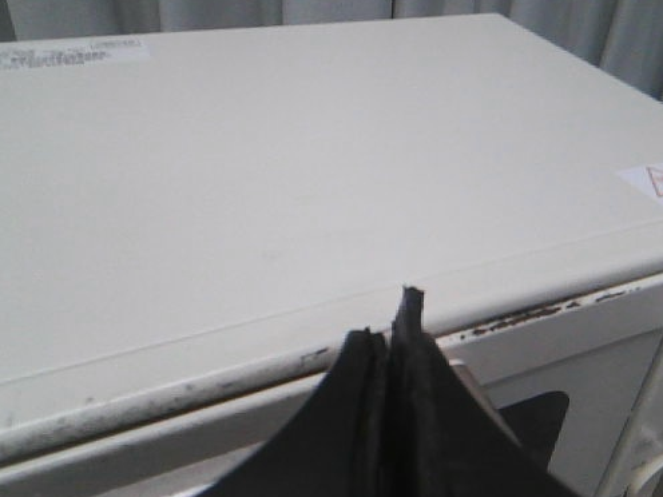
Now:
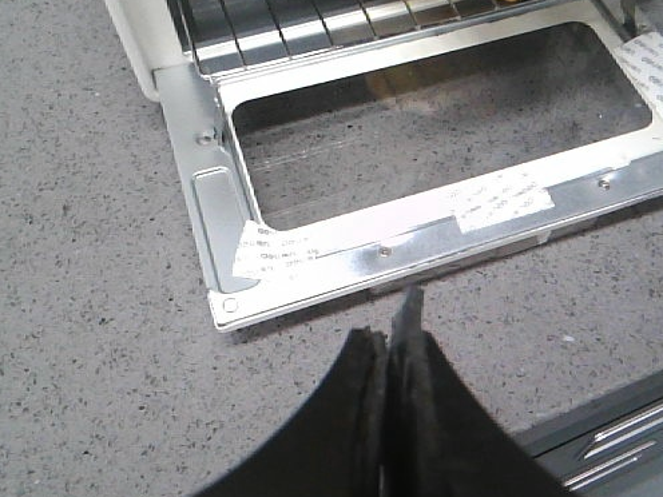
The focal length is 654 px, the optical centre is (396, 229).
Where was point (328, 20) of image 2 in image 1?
out of view
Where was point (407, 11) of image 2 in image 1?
out of view
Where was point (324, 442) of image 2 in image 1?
on the gripper
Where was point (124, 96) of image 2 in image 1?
out of view
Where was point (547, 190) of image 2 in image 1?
out of view
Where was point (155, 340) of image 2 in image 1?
out of view
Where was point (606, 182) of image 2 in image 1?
out of view
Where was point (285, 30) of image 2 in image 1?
out of view
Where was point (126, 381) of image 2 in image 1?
out of view
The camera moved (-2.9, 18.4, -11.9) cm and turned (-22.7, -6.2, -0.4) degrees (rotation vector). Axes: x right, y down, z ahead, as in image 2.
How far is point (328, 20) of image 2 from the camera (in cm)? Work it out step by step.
Same point in image 1: out of view, so can't triangulate
Estimated depth: about 38.5 cm
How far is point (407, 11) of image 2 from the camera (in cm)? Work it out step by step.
Same point in image 1: out of view, so can't triangulate
Estimated depth: about 39.1 cm
